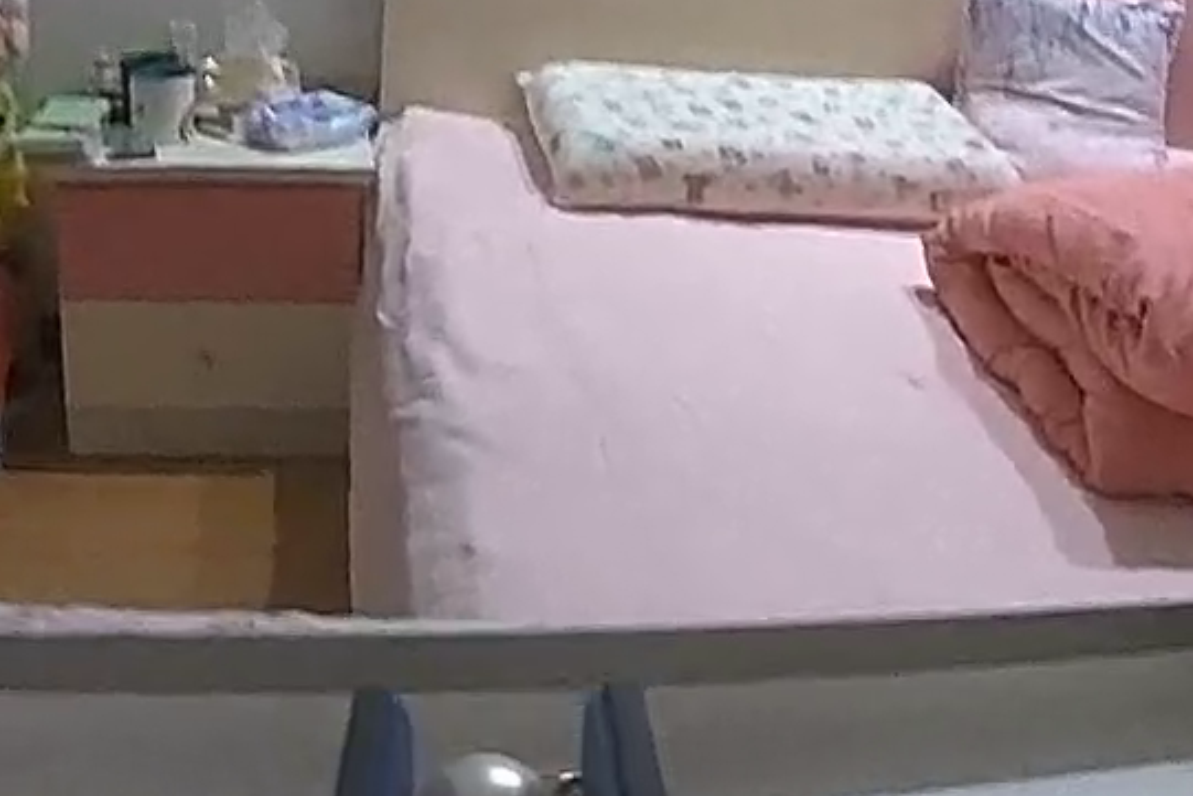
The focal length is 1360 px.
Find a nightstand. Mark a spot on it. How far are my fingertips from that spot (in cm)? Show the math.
Where the fingertips would meet: pixel (496, 753), depth ≈ 13.1 cm
Nightstand: pixel (201, 270), depth ≈ 185.1 cm
Forward = object depth − fingertip depth = 185.1 − 13.1 = 172.0 cm
Right of the fingertips ≈ -41.2 cm
Down from the fingertips ≈ -21.5 cm
Total distance = √(forward² + right² + down²) = √(172.0² + (-41.2)² + (-21.5)²) = 178.2 cm
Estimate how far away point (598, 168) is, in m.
1.694
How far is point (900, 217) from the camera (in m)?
1.736
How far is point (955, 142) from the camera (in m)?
1.796
